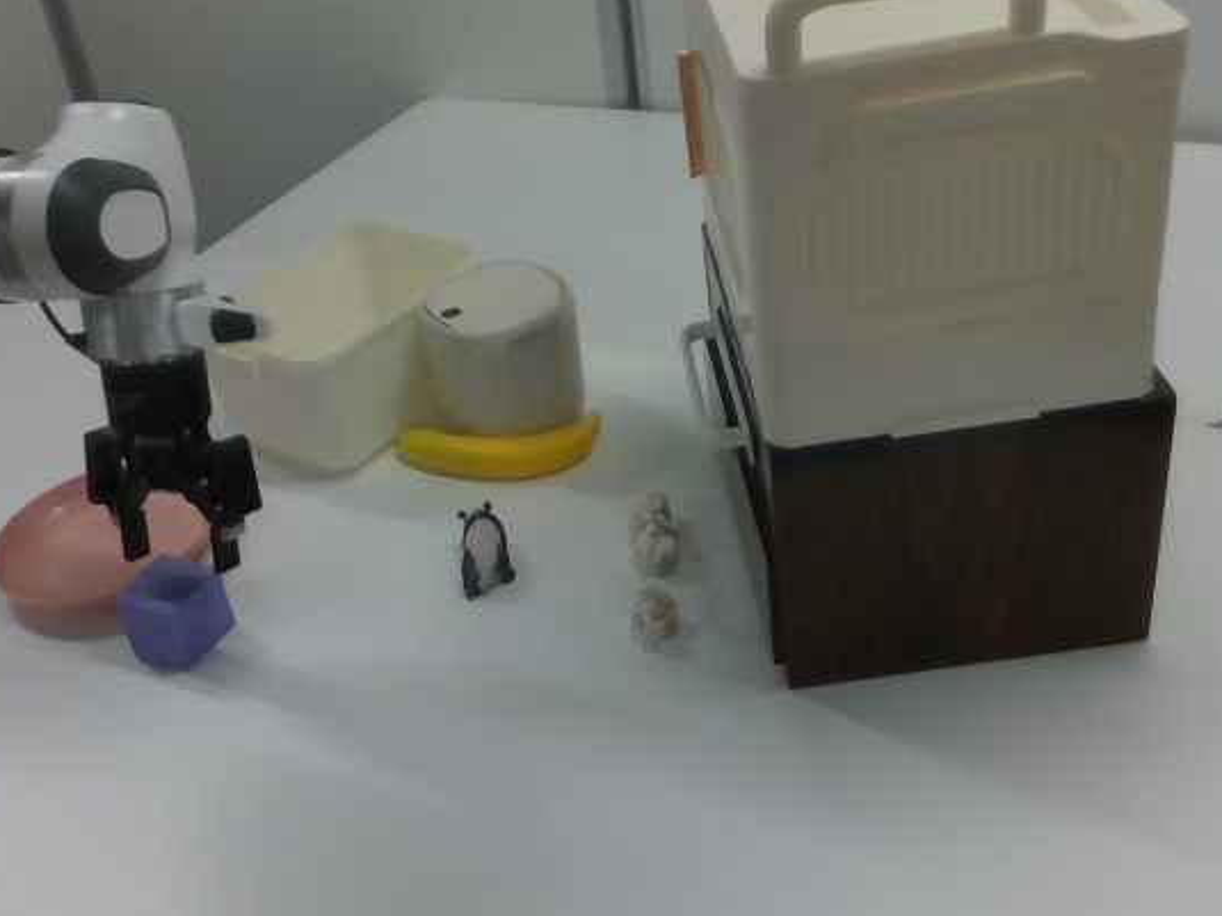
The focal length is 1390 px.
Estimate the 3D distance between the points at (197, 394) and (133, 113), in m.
0.206
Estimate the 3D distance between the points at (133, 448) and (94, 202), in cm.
23.2
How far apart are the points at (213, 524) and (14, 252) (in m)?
0.251
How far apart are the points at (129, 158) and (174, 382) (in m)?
0.164
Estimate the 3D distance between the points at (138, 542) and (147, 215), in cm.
28.8
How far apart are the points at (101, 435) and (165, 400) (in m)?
0.098
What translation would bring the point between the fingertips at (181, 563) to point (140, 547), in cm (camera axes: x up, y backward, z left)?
1.1, -1.9, 3.8
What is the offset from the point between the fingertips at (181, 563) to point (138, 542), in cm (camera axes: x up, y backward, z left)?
1.4, -1.6, 3.9
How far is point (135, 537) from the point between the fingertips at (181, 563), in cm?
4.6
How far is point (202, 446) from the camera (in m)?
1.026
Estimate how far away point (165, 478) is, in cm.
104.3
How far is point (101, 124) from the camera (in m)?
0.944
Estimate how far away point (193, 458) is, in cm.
102.5
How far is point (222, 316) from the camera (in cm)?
101.0
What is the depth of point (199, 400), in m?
1.029
